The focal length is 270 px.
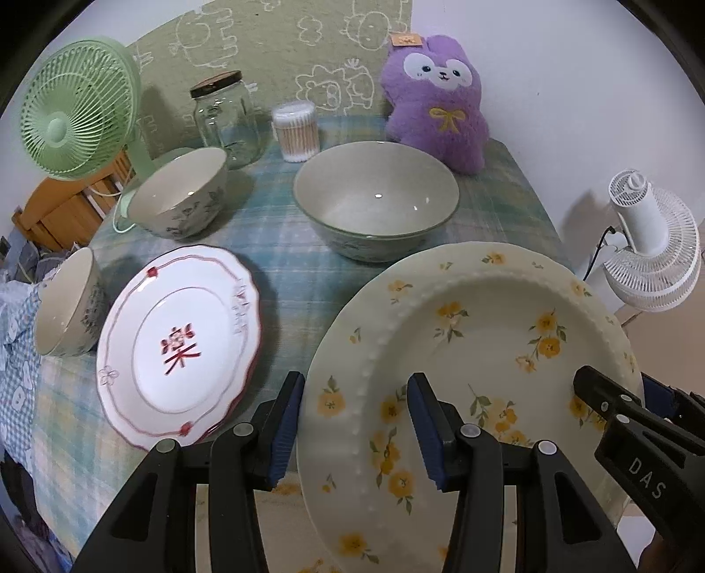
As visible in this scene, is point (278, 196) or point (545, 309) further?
point (278, 196)

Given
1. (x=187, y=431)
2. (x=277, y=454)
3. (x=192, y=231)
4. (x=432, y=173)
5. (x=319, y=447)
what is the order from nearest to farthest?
(x=277, y=454), (x=319, y=447), (x=187, y=431), (x=432, y=173), (x=192, y=231)

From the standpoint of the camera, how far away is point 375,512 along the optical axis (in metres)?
0.084

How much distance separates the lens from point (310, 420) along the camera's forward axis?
0.102 m

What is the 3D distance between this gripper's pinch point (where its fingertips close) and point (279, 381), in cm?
7.9

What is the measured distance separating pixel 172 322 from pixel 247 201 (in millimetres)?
165

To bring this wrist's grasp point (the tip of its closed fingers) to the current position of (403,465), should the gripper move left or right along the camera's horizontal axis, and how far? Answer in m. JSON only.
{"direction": "right", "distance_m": 0.022}

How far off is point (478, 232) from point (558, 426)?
19.8 centimetres

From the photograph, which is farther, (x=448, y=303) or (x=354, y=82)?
(x=354, y=82)

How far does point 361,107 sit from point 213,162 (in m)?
0.264

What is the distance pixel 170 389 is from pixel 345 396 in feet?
0.533

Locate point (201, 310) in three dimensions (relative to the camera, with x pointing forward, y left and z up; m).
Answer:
(0.206, 0.132, -0.002)

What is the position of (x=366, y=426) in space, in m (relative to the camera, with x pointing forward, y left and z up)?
(0.104, -0.004, -0.049)

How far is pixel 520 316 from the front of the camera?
0.139 metres

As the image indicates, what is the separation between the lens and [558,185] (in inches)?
16.70

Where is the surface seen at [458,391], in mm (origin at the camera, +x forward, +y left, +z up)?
(130, -54, -44)

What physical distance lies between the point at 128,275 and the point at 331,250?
254 millimetres

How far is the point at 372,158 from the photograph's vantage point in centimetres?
21.6

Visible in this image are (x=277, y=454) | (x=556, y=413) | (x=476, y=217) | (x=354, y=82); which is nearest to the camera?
(x=277, y=454)

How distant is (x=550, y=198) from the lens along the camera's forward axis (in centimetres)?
45.9

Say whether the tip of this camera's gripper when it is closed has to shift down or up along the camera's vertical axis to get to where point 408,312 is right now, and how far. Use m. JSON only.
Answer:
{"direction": "up", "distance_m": 0.032}

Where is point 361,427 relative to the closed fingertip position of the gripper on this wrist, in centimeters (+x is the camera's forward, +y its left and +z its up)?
(-2.8, -0.3, -1.4)

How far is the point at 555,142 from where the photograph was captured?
0.337 metres

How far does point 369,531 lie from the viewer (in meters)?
0.079

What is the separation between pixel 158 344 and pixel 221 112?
0.273m

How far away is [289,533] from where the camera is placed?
13.0cm

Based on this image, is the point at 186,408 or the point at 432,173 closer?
the point at 186,408
